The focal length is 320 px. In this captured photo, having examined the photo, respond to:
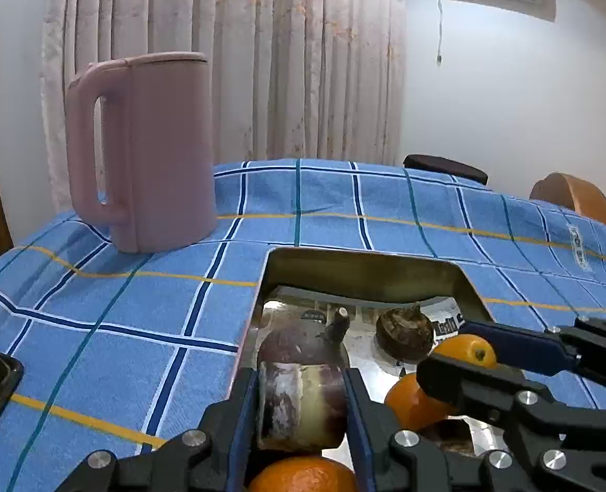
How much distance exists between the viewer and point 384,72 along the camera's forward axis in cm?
205.7

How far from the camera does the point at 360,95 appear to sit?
1959mm

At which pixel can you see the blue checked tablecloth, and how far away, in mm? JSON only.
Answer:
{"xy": [127, 311], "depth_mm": 223}

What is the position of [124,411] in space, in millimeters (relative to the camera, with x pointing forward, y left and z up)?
(142, 102, -90)

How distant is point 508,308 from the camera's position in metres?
0.255

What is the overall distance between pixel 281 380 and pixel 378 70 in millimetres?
2362

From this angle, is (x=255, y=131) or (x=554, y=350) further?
(x=255, y=131)

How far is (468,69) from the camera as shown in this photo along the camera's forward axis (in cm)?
205.0

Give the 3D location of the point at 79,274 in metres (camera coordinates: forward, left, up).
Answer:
(0.268, 0.228, -0.020)

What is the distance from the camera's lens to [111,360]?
0.574ft

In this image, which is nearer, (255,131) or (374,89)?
(255,131)

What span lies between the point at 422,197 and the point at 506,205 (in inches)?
5.57

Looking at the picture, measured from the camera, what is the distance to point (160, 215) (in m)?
0.313

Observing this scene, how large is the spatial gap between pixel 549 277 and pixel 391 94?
2.298 metres

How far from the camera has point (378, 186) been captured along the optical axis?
0.431 m

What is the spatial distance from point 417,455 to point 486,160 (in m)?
2.770

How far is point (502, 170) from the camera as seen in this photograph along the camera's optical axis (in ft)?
7.258

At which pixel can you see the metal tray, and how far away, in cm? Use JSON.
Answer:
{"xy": [366, 270], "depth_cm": 24.0}

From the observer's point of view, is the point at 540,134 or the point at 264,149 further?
the point at 540,134

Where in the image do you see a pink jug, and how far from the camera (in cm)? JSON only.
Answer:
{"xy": [143, 153], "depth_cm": 28.1}
